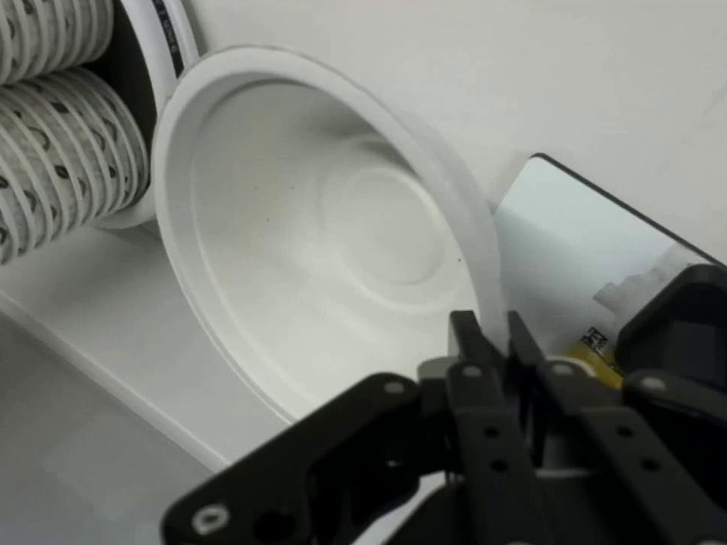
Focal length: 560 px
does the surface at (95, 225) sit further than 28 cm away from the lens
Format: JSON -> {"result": true}
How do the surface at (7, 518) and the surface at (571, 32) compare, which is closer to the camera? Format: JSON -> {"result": "surface at (571, 32)"}
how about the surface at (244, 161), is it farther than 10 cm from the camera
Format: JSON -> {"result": true}
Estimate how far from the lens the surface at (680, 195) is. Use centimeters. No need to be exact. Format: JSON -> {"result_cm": 22}
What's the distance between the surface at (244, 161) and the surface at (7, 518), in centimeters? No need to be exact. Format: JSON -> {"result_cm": 23}
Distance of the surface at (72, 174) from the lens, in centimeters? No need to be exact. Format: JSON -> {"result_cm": 31}
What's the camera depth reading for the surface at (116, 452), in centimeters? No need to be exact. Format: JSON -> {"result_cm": 33}
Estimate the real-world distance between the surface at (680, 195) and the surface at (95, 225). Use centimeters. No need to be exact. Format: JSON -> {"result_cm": 37}
